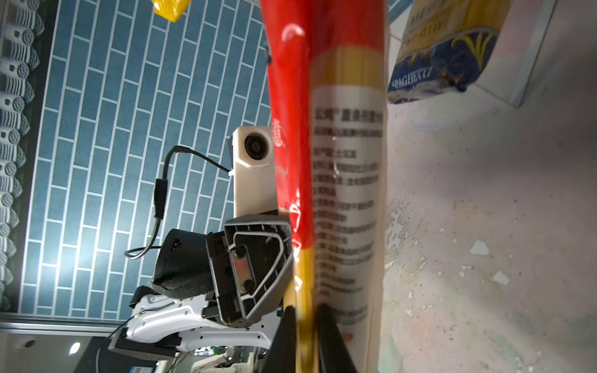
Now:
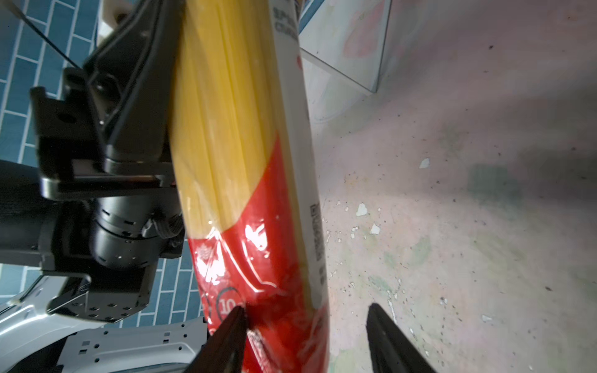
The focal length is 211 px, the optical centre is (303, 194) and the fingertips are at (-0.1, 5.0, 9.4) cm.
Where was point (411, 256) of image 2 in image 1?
[565, 332]
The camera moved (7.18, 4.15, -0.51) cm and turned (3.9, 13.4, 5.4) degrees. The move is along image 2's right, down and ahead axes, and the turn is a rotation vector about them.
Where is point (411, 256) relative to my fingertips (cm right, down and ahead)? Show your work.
Same point in image 1: (565, 332)
Lens distortion: small
Without the rotation = (565, 332) rotated by (-3.9, -13.4, -5.4) degrees = (482, 301)
Disparity in x = 482 - 411 = 71 px
Pixels from centre = 482 - 303 = 179 px
Depth = (focal length * move right - pixels from centre * move ahead) / disparity = (211 * 7.18 - 179 * (-0.51)) / 71 = (1514.98 - (-91.29)) / 71 = 1606.27 / 71 = 22.6 cm
Right of the camera ~ 11.6 cm
Down from the camera ~ 6.2 cm
From the fingertips = (right, down, depth) - fingertips = (11.6, 6.2, 22.6) - (-0.1, 5.0, 9.4) = (11.7, 1.2, 13.2) cm
Between the fingers? no
